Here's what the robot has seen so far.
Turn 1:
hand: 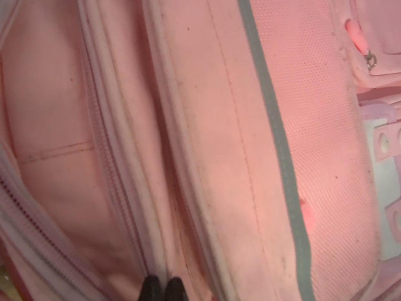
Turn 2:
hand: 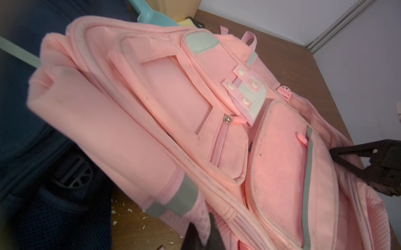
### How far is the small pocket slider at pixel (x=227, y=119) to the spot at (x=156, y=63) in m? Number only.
0.106

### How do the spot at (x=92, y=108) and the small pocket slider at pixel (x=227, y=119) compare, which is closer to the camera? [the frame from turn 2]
spot at (x=92, y=108)

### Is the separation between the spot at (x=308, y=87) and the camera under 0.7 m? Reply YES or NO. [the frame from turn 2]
YES

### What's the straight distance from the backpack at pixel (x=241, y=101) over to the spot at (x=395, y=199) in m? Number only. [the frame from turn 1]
0.180

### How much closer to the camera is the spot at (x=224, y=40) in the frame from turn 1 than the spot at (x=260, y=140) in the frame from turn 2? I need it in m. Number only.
0.091

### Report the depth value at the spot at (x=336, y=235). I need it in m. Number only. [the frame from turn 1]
0.152

